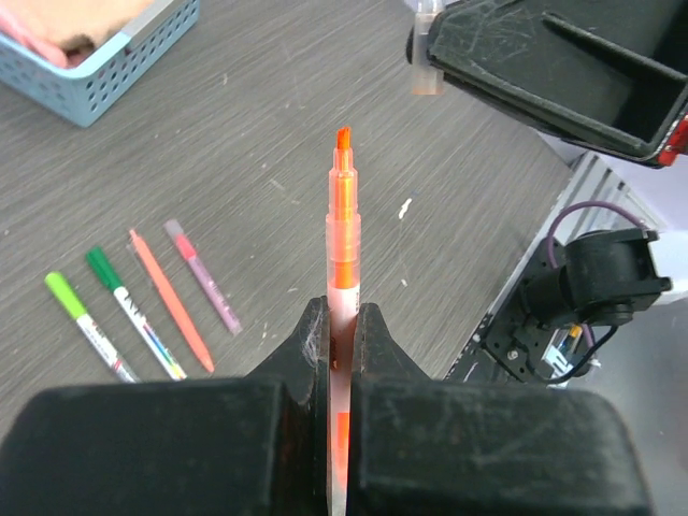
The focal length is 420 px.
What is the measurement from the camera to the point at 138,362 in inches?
13.37

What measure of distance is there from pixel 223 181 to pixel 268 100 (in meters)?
0.12

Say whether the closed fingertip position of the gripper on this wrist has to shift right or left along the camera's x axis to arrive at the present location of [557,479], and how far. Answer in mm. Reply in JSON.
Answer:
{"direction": "right", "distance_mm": 18}

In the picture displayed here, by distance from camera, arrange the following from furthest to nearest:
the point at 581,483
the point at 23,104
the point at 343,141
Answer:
the point at 23,104 > the point at 343,141 > the point at 581,483

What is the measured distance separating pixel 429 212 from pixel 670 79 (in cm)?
37.7

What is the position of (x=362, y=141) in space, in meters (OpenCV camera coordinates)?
(0.022, -0.141, 0.502)

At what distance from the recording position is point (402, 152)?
52.0cm

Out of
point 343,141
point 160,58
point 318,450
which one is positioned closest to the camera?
point 318,450

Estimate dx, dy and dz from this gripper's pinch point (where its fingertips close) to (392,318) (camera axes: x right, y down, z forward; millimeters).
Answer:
(52, 44, 288)

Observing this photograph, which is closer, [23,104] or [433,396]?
[433,396]

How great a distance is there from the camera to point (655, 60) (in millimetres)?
126

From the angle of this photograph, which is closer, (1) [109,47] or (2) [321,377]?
(2) [321,377]

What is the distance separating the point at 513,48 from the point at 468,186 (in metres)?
0.43

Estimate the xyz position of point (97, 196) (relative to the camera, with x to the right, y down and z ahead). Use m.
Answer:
(-0.220, -0.057, 0.371)

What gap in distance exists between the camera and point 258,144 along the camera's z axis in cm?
44.9

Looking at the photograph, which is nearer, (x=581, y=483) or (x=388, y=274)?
(x=581, y=483)

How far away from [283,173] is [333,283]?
1.132 feet

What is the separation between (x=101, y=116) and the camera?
0.40 metres

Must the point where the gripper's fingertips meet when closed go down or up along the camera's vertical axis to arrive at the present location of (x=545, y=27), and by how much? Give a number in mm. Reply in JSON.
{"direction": "up", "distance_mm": 86}

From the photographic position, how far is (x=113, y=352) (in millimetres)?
328

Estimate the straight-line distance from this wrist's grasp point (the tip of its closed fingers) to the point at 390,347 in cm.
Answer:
5.1

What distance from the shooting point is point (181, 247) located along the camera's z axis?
0.38m

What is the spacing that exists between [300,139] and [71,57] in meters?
0.22

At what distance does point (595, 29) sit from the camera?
0.416 ft

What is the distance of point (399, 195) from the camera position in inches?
19.50

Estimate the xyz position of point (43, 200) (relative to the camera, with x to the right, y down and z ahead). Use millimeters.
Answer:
(-256, -51, 355)

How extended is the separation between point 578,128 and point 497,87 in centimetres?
3.0
